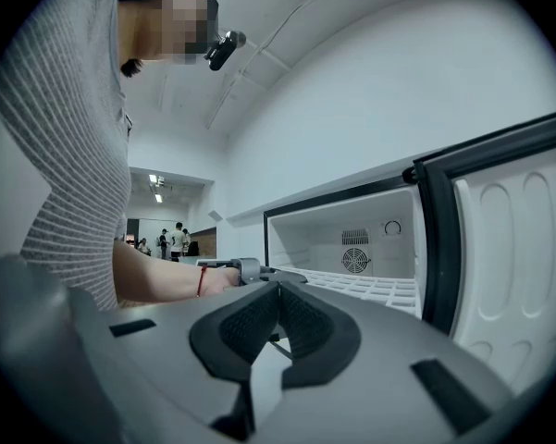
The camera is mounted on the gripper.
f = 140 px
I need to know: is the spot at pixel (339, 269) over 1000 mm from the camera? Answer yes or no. no
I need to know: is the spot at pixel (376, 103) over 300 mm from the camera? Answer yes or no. yes
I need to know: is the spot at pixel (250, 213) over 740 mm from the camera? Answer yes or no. yes
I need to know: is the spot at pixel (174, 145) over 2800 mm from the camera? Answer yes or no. no
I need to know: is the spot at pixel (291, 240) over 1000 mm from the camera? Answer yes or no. no
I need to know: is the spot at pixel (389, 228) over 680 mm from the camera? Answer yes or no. no
